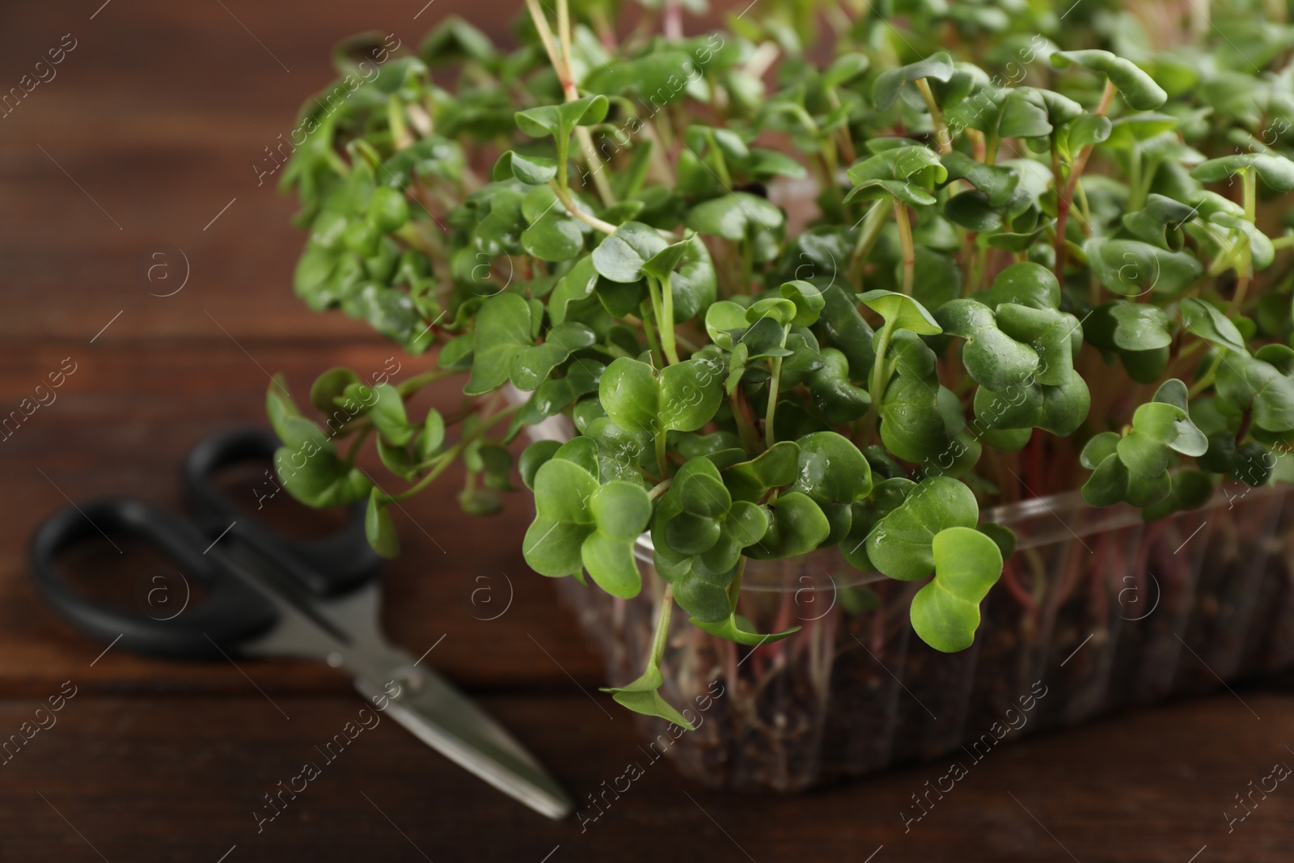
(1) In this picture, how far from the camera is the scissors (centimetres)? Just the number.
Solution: 34.3
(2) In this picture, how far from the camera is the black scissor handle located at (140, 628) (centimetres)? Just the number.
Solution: 33.6
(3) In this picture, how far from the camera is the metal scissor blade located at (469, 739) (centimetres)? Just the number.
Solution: 32.0
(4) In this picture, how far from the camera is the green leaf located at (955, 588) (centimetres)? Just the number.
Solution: 24.4
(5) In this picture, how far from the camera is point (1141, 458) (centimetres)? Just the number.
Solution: 25.0
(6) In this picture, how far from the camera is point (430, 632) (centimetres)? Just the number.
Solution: 35.0
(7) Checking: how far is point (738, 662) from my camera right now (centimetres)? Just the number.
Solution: 29.2
